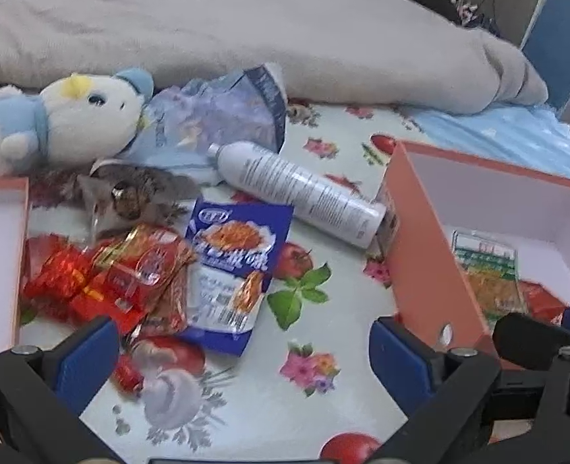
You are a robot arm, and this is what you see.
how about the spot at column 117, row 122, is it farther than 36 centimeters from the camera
yes

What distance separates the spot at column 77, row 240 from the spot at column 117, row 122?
about 14.0 centimeters

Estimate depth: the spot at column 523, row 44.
about 192.8 centimeters

